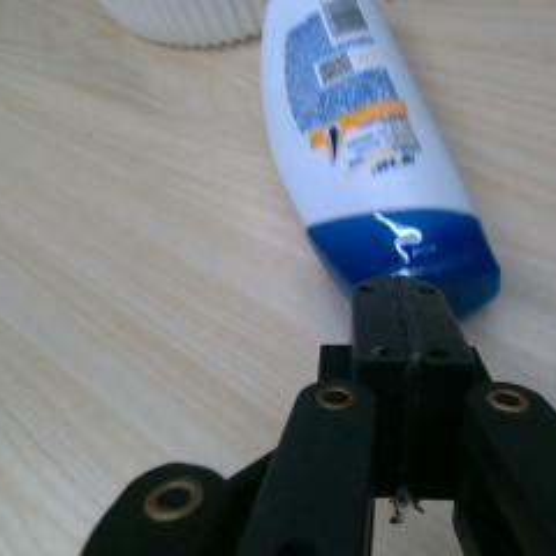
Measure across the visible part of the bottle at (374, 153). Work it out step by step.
Actual span ≈ 5.3 cm
Opposite edges: (291, 193), (434, 126)
Span in pixels = √((434 − 291)² + (193 − 126)²) = 158 px
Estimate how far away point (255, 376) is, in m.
0.168
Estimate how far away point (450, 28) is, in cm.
24.0
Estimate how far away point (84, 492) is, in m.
0.159
